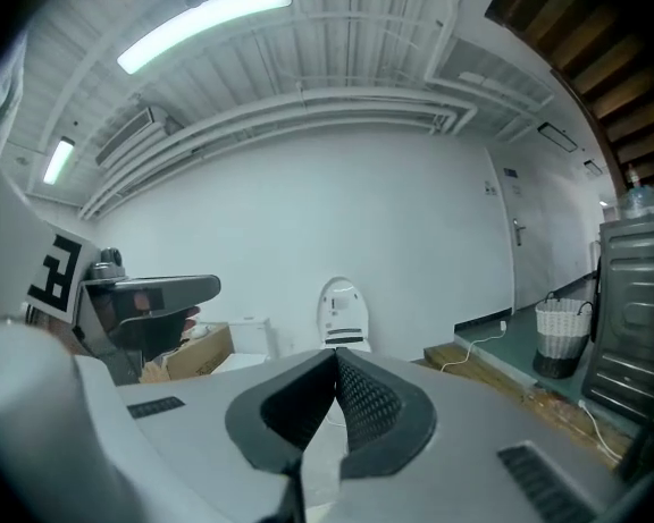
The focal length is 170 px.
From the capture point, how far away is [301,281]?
57.94 inches

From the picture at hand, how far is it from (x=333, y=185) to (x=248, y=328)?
1450 mm

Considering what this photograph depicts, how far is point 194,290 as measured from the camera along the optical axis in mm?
133

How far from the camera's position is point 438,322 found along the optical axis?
139.3cm

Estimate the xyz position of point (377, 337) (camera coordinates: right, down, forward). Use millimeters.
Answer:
(449, 683, 1415)

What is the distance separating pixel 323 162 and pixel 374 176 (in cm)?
50.8

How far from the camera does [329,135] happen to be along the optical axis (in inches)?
60.77

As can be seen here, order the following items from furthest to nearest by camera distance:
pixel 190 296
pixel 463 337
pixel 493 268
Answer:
pixel 493 268, pixel 463 337, pixel 190 296

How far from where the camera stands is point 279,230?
150.6 cm

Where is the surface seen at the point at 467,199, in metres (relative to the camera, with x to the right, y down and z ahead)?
(1.476, -0.671, 1.438)

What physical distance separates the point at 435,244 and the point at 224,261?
2014mm

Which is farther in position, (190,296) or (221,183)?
(221,183)

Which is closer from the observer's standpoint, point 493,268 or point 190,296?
point 190,296

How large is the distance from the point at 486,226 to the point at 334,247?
1675 millimetres

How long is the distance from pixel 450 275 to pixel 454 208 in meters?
0.69

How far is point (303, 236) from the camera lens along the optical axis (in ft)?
4.89

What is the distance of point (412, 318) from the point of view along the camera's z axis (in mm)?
1408

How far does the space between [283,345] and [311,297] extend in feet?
1.73

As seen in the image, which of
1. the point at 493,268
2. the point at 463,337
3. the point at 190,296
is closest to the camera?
the point at 190,296

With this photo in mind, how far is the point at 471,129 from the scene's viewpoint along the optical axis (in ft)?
4.80

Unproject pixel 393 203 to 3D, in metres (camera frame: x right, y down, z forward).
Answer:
(0.609, -0.538, 1.470)

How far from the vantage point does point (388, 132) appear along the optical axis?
4.975 feet

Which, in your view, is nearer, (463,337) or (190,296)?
(190,296)
